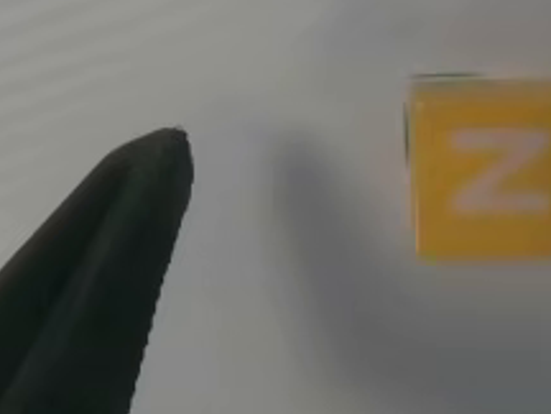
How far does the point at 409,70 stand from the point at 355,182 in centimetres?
2.4

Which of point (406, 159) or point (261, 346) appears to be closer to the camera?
point (406, 159)

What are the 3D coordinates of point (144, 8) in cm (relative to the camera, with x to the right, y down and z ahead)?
(-2.3, -3.5, 15.5)

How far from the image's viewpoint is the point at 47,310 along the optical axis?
99 mm

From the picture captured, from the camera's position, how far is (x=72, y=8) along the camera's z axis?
6.19 inches

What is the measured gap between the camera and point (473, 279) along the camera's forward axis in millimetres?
163

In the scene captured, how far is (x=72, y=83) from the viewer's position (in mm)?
162

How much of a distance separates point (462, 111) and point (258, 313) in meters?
0.063

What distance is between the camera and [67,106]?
16.4 cm

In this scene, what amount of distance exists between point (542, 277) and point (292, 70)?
6.4 centimetres

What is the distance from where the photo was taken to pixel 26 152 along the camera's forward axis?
168mm

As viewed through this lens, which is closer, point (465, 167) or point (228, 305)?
point (465, 167)

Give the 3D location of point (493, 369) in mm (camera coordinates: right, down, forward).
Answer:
(46, 34, 169)

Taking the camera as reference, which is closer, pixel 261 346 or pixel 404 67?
pixel 404 67

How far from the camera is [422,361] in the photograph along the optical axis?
171 millimetres

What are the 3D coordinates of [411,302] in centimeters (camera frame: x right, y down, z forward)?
(2.8, 1.9, 16.7)

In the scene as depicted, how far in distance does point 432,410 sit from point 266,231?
0.053 m

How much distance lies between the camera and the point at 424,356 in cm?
17.0

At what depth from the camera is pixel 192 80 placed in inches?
6.22

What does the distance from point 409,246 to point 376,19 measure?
4.5 centimetres

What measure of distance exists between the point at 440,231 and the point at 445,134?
0.058ft
